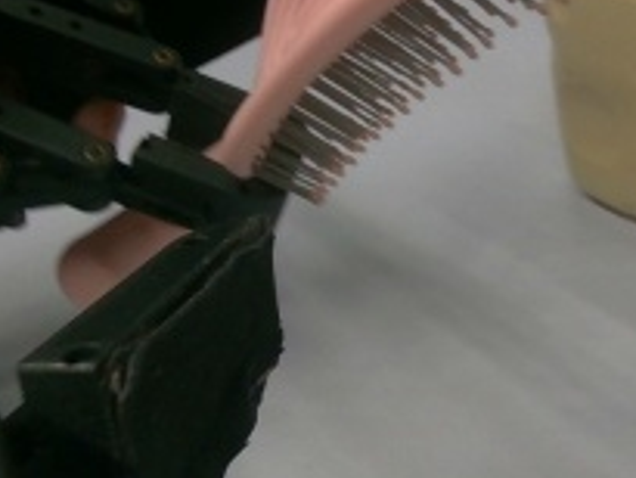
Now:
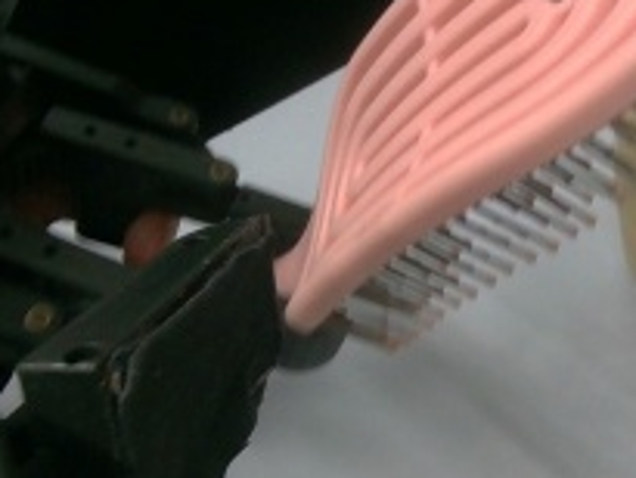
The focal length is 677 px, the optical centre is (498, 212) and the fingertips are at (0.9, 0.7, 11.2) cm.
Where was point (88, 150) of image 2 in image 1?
[33, 28]
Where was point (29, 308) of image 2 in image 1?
out of view
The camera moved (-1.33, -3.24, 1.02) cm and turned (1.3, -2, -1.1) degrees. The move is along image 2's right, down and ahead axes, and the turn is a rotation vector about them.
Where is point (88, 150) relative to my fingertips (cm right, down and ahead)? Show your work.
Same point in image 1: (33, 28)
Lens distortion: small
With the camera's turn undone = (33, 28) rotated by (-1.3, 2, 1.1) degrees = (73, 40)
Disparity in y = 40 - 150 = -110 px
Pixels from centre = 40 - 212 = -172 px
Depth = (focal length * move down - pixels from centre * move ahead) / disparity = (677 * (-3.24) - (-172) * 1.02) / (-110) = (-2193.48 - (-175.44)) / (-110) = -2018.04 / (-110) = 18.3 cm
Right of the camera = (x - centre x) * depth / focal length = (88 - 498) * 18.3 / 677 = -11.1 cm
Down from the camera = (y - centre y) * depth / focal length = (150 - 212) * 18.3 / 677 = -1.7 cm
Offset = (right, down, depth) - fingertips = (-11.1, -1.7, 18.3) - (0.9, 0.7, 11.2) = (-12.0, -2.4, 7.1) cm
If I closed now, would that point be between the fingertips? no
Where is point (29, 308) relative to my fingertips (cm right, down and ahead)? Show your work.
Same point in image 1: out of view, so can't triangulate
Estimated depth: about 14.4 cm
Right of the camera = (x - centre x) * depth / focal length = (29 - 498) * 14.4 / 677 = -10.0 cm
Down from the camera = (y - centre y) * depth / focal length = (308 - 212) * 14.4 / 677 = 2.0 cm
Offset = (right, down, depth) - fingertips = (-10.0, 2.0, 14.4) - (0.9, 0.7, 11.2) = (-10.9, 1.3, 3.2) cm
If I closed now, would that point be between the fingertips? no
